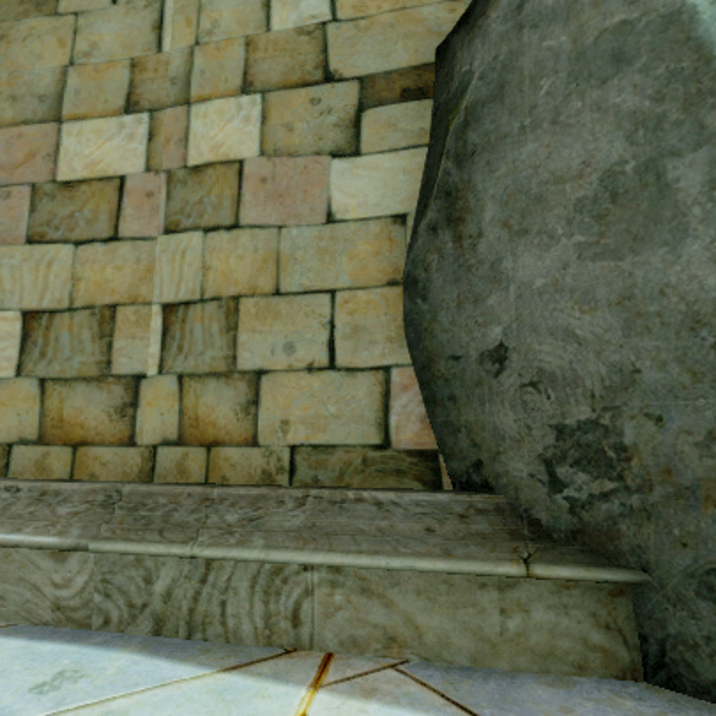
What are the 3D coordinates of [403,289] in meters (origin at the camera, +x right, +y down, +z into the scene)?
(0.18, -0.28, 2.33)

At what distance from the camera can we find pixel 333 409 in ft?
7.50

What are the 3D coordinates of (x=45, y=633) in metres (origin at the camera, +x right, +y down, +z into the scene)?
(-1.13, 0.99, 1.94)

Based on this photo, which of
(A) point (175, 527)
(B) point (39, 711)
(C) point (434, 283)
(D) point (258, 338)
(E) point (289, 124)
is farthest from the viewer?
(E) point (289, 124)

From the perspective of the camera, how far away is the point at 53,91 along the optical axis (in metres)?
2.78

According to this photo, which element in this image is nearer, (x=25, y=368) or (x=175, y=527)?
(x=175, y=527)

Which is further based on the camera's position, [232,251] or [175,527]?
[232,251]

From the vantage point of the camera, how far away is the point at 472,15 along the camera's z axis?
2.21 m

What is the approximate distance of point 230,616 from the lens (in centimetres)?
192

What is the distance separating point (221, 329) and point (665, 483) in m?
1.70

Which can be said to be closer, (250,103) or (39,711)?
(39,711)

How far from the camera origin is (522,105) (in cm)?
198

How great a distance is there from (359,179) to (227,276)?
2.34ft

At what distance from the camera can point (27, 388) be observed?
8.20 ft

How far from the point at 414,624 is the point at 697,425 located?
1023mm

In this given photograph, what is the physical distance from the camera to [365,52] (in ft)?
8.40

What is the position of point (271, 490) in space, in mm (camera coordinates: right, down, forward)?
(-336, 504, 2134)

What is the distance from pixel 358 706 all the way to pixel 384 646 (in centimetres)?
33

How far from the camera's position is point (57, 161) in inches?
106

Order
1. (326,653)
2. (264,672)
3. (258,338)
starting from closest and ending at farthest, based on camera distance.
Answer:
(264,672), (326,653), (258,338)

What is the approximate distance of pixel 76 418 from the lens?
2.44m

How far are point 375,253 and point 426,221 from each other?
258mm

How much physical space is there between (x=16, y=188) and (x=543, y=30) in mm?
2467
